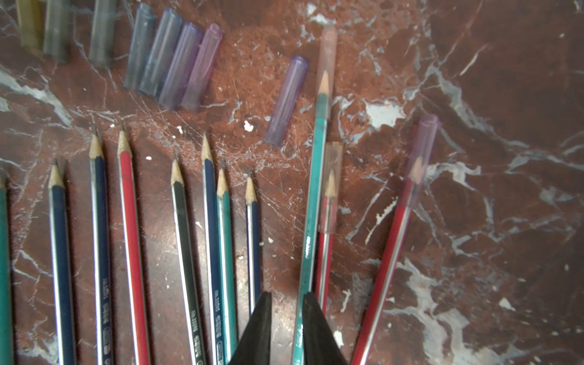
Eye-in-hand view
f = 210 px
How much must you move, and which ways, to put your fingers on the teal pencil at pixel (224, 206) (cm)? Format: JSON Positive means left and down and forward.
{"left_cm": 3.7, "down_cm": -2.4, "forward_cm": 3.8}

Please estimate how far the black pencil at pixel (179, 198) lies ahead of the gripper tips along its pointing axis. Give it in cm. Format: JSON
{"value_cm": 4.1}

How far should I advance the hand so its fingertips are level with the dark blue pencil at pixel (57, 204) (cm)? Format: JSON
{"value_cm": 4.4}

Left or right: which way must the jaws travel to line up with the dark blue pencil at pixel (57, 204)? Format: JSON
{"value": "left"}

